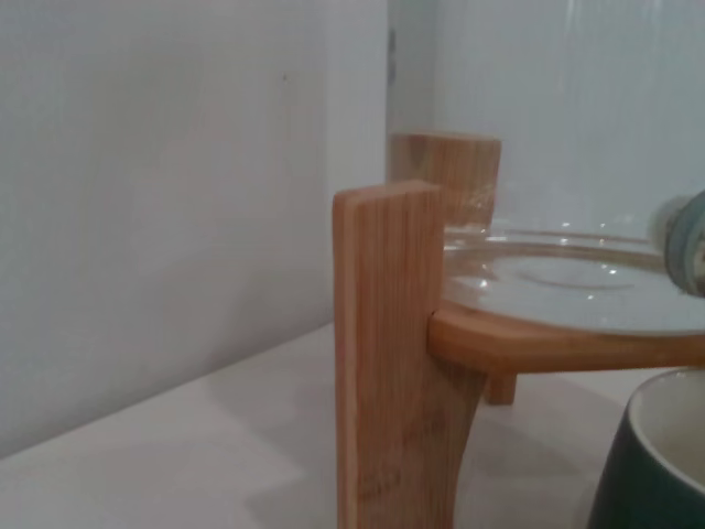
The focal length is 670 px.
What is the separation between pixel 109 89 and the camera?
319 millimetres

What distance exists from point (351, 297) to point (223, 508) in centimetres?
13.6

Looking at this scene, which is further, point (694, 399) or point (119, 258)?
point (119, 258)

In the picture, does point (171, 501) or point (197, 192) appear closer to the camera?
point (171, 501)

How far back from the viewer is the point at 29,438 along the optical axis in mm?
333

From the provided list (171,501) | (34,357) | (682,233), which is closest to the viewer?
(682,233)

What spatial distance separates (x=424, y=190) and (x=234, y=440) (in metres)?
0.186

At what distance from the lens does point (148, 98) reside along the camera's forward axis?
0.334 meters

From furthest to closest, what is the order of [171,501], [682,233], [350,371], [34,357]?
[34,357]
[171,501]
[350,371]
[682,233]

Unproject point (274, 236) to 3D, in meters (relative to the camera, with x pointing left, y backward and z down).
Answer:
(0.044, -0.417, -0.020)

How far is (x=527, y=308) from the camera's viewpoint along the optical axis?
0.214 meters

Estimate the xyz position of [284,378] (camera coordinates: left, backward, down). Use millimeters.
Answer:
(35, -388, 64)

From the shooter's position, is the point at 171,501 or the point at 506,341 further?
the point at 171,501

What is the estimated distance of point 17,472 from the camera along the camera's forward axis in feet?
1.005

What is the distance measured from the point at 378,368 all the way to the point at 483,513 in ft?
0.368

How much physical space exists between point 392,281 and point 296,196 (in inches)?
9.05

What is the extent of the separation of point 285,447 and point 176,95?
0.186 m

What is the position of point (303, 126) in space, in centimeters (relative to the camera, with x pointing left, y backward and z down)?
(2.6, -41.2, -8.7)

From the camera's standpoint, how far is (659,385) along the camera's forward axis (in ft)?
0.675

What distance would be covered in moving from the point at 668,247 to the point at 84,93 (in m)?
0.254

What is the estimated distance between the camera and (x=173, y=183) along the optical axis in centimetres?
35.7

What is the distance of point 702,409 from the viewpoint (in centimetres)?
21.2

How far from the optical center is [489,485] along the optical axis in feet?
0.978
